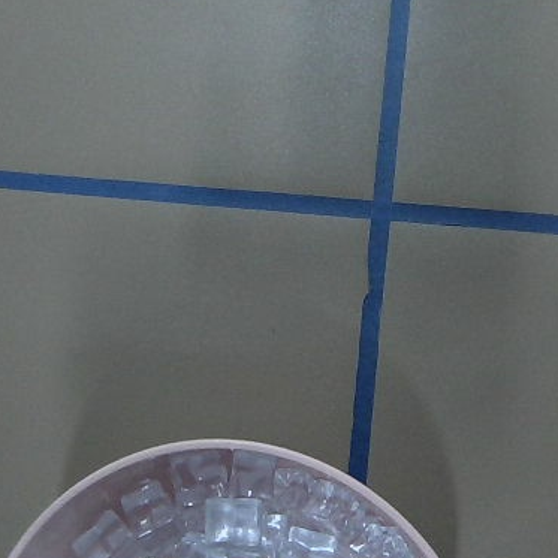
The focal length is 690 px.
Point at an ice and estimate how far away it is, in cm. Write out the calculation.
Location: (232, 519)
Opposite edges: (205, 522), (261, 522)
Size in the image = 261 - 205 = 56 px
True size ≈ 2.4 cm
Distance from the camera = focal length × true size / size in the image = 690 × 2.4 / 56 = 29.6 cm
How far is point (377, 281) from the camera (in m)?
0.365
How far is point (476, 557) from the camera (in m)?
0.350
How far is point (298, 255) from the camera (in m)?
0.370
